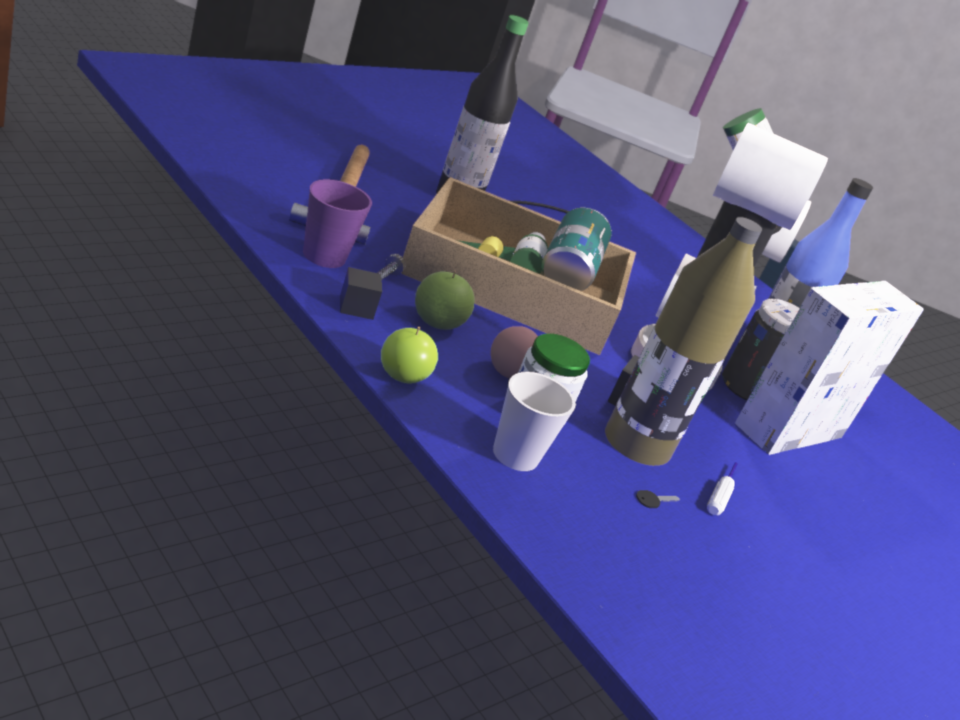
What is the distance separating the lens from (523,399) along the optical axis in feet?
3.993

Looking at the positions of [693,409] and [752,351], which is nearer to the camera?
[693,409]

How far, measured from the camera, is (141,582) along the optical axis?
174.9 cm

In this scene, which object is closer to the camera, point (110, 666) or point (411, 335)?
point (411, 335)

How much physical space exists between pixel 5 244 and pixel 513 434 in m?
1.675

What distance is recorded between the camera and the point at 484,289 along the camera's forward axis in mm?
1465

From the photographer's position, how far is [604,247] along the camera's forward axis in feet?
4.857

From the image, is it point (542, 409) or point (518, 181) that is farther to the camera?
point (518, 181)

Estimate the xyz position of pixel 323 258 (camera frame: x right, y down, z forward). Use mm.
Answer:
(-207, -134, 1422)

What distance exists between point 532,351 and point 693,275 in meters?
0.204

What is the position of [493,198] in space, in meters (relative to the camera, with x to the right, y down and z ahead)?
(0.020, -0.241, 1.606)

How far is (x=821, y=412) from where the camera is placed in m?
1.407

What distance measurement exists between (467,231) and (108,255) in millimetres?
1195

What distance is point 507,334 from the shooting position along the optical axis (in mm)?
1320

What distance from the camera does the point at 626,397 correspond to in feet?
4.193

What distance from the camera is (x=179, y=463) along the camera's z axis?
2002 mm

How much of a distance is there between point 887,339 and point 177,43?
2963mm

